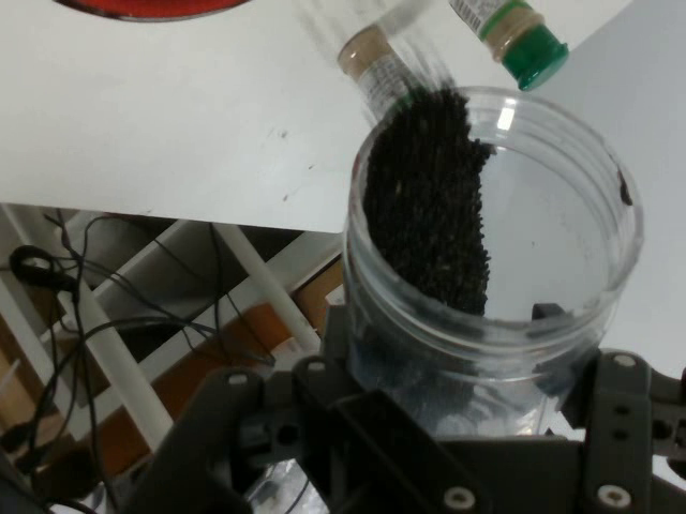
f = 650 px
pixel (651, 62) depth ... 87.9 centimetres
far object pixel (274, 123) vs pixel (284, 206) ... Pixel (284, 206)
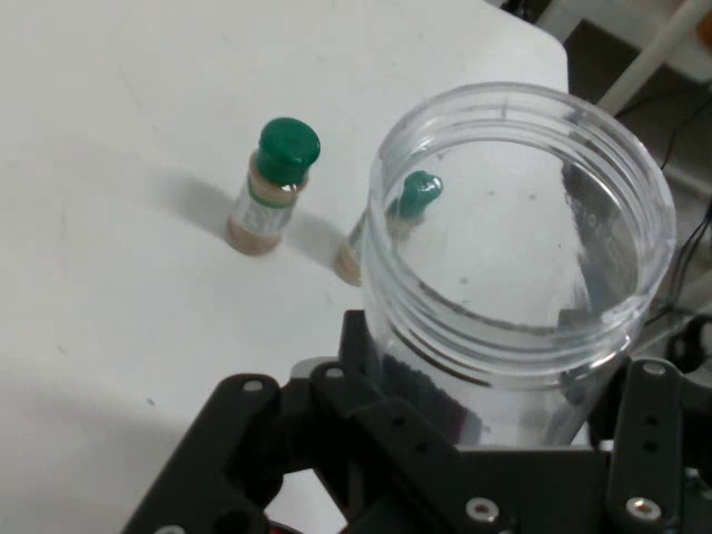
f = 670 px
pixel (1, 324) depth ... 38.0 centimetres
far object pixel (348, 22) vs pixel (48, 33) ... Pixel (348, 22)
